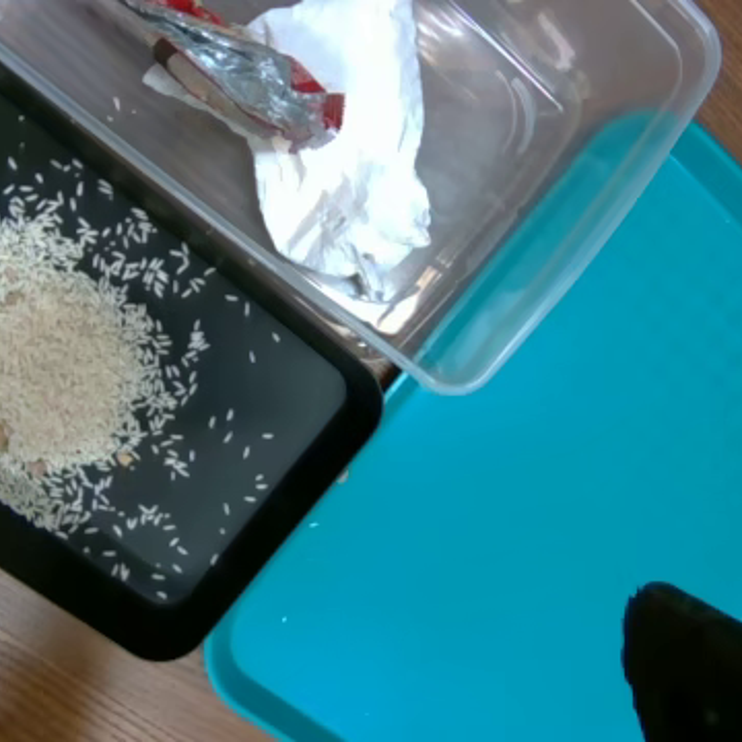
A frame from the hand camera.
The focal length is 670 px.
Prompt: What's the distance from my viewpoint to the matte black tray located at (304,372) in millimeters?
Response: Approximately 364 mm

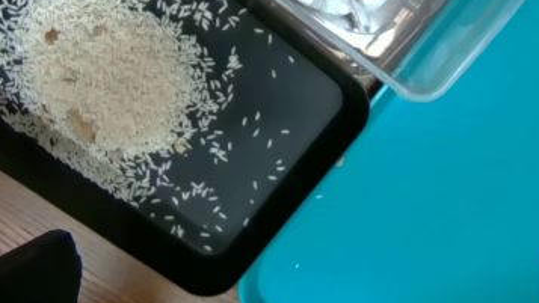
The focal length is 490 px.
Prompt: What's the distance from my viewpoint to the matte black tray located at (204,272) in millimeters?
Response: Approximately 370 mm

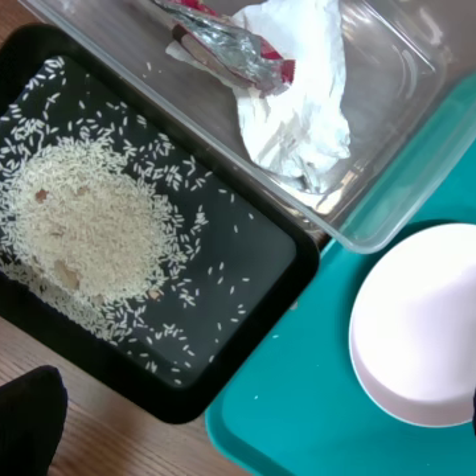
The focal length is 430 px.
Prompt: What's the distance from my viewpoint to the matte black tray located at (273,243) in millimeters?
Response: Approximately 365 mm

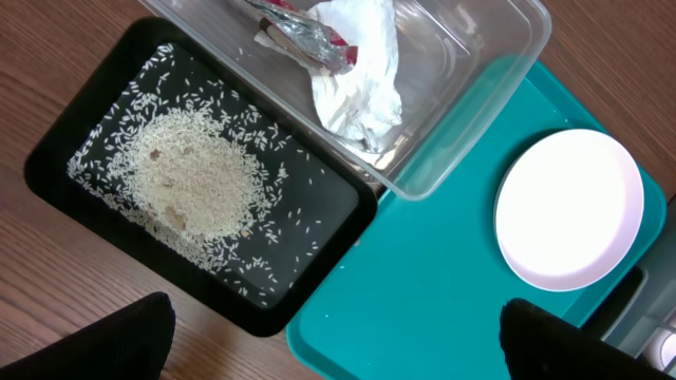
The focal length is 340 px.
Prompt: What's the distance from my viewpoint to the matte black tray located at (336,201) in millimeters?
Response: Approximately 366 mm

